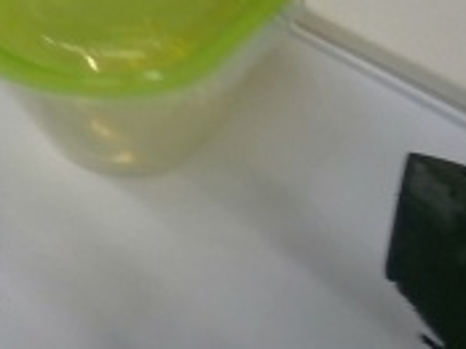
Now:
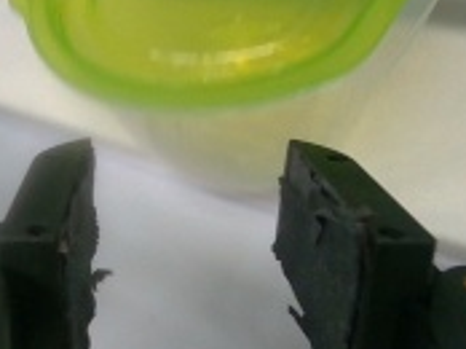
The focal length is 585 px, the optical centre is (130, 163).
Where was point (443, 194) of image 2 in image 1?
[426, 38]
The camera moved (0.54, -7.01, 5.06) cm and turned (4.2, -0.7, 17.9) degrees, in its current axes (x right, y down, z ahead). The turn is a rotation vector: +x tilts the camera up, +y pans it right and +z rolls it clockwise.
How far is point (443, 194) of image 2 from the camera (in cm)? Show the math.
Same point in image 1: (426, 38)
Lens distortion: small
Without the rotation = (426, 38) rotated by (-4.2, 0.7, -17.9) degrees = (384, -3)
Disparity in y = -3 - 194 = -197 px
Pixels from centre = -3 - 163 = -166 px
Depth = (focal length · move down - pixels from centre · move ahead) / disparity = (585 · (-7.01) - (-166) · 5.06) / (-197) = (-4100.85 - (-839.96)) / (-197) = -3260.89 / (-197) = 16.6 cm
